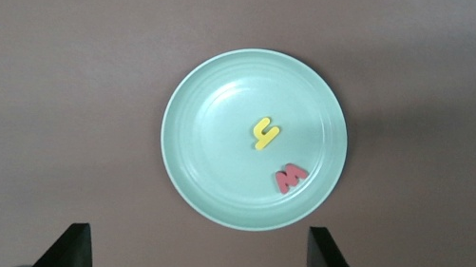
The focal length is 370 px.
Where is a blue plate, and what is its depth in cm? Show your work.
Location: (234, 181)
Edges: (171, 98), (336, 181)
Size in the image = sqrt((336 - 171)**2 + (181 - 98)**2) = 185 px
Physical size ~ 19.8 cm
Distance = focal length * physical size / size in the image = 370 * 19.8 / 185 = 39.6 cm
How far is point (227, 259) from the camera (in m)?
0.444
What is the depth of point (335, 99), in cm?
37.8
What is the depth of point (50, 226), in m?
0.467
